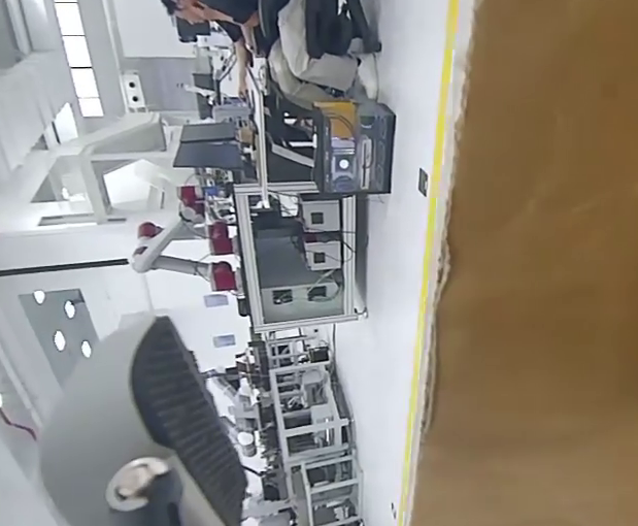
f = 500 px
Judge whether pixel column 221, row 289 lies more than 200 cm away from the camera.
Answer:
Yes
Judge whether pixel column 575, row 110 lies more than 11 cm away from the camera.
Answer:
No
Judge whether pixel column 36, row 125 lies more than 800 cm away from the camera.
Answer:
No
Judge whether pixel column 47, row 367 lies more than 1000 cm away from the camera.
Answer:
No
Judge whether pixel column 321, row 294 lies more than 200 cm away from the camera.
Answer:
Yes
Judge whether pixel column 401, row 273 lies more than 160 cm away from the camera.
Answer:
Yes
